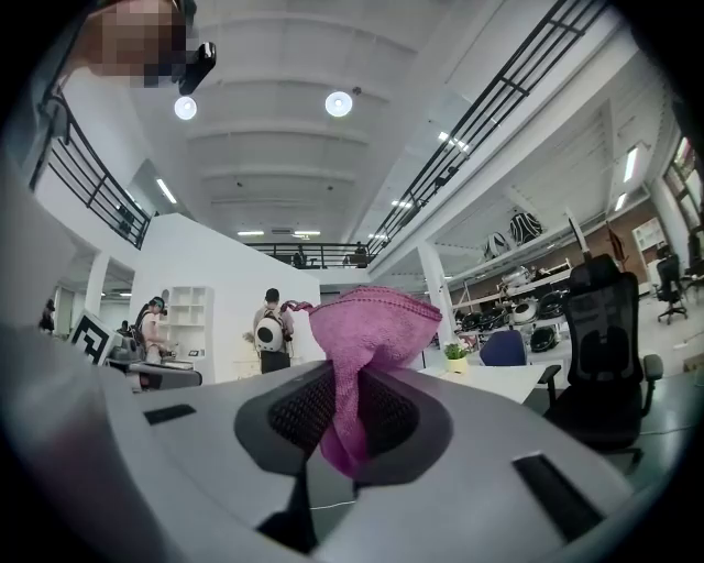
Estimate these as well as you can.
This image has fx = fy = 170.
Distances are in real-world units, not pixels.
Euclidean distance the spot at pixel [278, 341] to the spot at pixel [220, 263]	1.92 metres
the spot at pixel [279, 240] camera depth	8.03 metres
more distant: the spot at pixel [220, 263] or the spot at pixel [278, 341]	the spot at pixel [220, 263]
